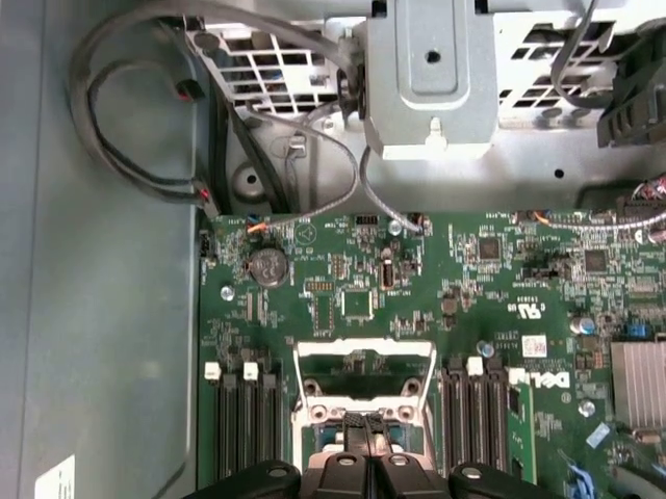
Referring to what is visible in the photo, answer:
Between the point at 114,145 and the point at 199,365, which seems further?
the point at 199,365

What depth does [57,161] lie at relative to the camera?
0.125 metres

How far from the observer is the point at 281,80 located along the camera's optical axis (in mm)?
206

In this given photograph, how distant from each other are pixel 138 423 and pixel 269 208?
0.134 metres

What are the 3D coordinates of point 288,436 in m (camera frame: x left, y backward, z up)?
(0.023, -0.223, -0.098)

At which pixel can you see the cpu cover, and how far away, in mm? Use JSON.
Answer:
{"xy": [387, 346], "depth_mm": 227}

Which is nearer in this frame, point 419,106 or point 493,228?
point 419,106

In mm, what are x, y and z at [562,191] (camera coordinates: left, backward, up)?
(-137, -243, 38)

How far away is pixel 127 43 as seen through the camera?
156mm

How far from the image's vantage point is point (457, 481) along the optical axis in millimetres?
96

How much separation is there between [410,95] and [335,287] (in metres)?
0.113

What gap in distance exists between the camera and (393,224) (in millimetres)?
230

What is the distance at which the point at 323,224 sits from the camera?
0.766 ft

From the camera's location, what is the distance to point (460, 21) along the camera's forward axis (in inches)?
6.04

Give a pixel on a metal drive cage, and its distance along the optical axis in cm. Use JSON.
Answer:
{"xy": [431, 78], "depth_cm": 15.2}

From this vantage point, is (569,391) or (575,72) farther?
(569,391)

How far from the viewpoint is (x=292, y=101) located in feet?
0.749

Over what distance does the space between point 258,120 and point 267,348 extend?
137 mm

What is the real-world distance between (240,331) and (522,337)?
0.155 meters
